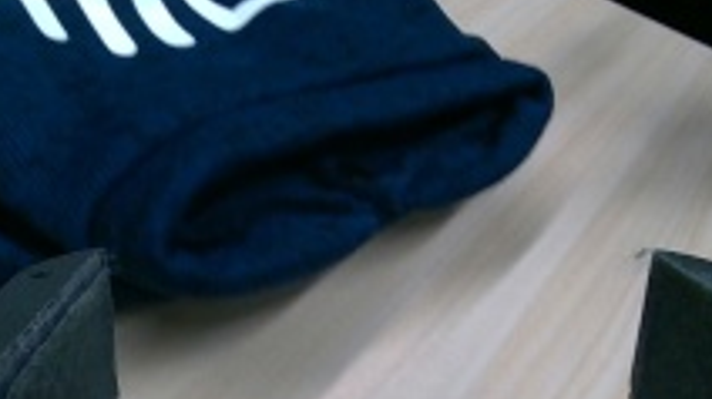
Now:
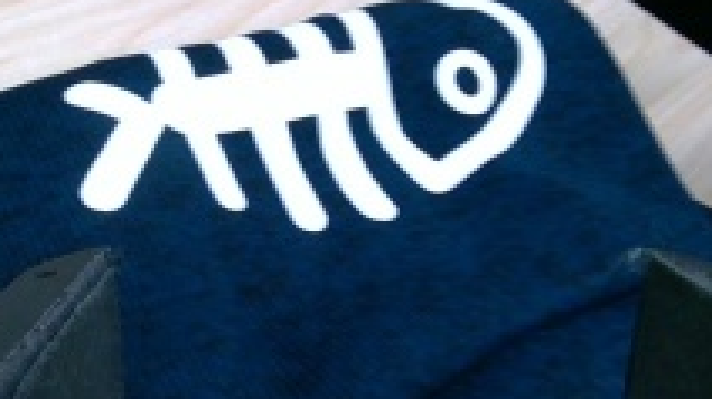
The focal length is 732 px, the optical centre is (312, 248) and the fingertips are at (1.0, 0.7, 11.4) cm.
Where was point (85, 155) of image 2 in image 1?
out of view
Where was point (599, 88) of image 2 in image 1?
out of view
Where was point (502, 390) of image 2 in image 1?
[248, 111]
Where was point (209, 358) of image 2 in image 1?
[29, 114]
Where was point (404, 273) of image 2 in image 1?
[193, 68]
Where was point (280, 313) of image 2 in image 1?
[89, 94]
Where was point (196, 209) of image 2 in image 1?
[25, 38]
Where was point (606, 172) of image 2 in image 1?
[379, 12]
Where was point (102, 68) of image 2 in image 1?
out of view
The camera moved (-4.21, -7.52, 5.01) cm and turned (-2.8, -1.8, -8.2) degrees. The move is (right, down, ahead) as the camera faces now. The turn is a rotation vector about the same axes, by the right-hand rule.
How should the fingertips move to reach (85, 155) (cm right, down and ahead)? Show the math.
Same point in image 1: out of view, so can't triangulate
Depth by eye ≈ 15.9 cm
Right of the camera = (x − centre x) × depth / focal length = (85 − 312) × 15.9 / 732 = -4.9 cm
Down from the camera = (y − centre y) × depth / focal length = (155 − 248) × 15.9 / 732 = -2.0 cm
From the fingertips = (right, down, depth) − fingertips = (-4.9, -2.0, 15.9) − (1.0, 0.7, 11.4) = (-5.9, -2.7, 4.5) cm
Between the fingers? no
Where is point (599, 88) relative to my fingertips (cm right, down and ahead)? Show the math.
Same point in image 1: out of view, so can't triangulate
Depth by eye ≈ 23.4 cm
Right of the camera = (x − centre x) × depth / focal length = (599 − 312) × 23.4 / 732 = 9.2 cm
Down from the camera = (y − centre y) × depth / focal length = (88 − 248) × 23.4 / 732 = -5.1 cm
From the fingertips = (right, down, depth) − fingertips = (9.2, -5.1, 23.4) − (1.0, 0.7, 11.4) = (8.2, -5.8, 12.0) cm
Between the fingers? no
